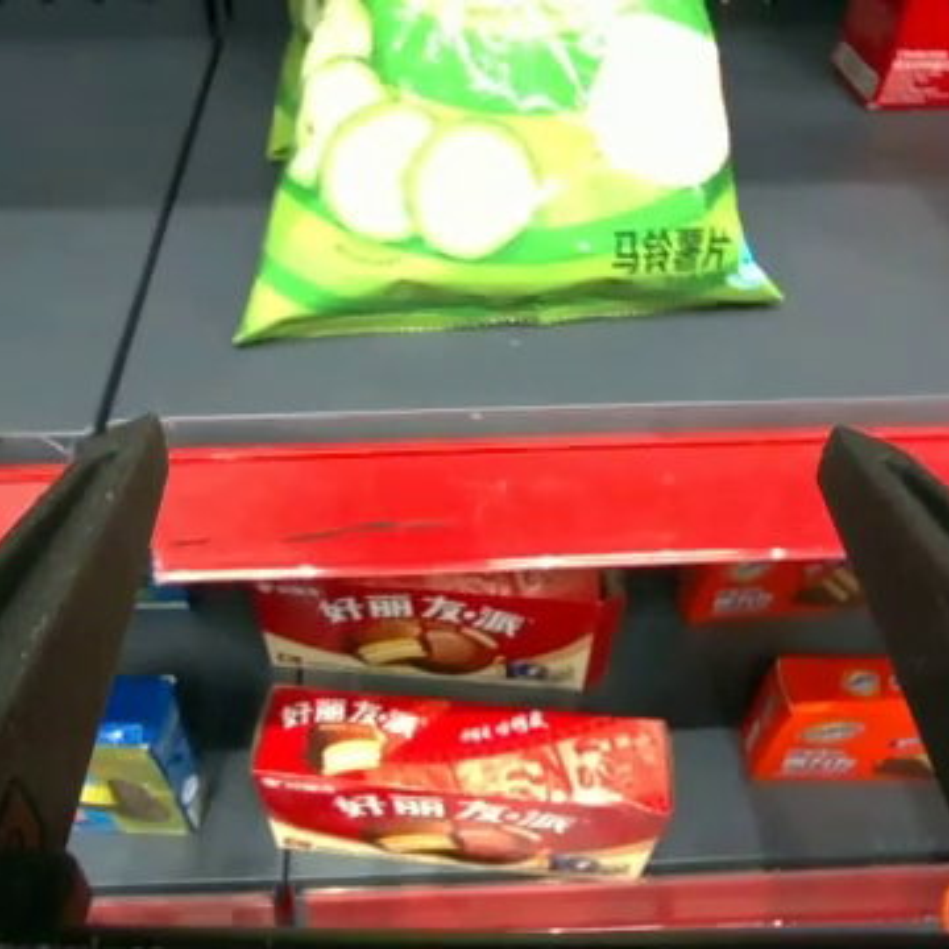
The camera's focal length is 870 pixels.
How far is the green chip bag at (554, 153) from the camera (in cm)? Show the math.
True span ≈ 13.3 cm
Edge pixels: (286, 170), (728, 143)
Apparent span = √((728 − 286)² + (170 − 143)²) = 443 px
Depth = focal length × true span / apparent span = 870 × 13.3 / 443 = 26.1 cm
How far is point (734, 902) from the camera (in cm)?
58.1
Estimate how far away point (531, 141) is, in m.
0.249
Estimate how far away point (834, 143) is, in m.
0.364
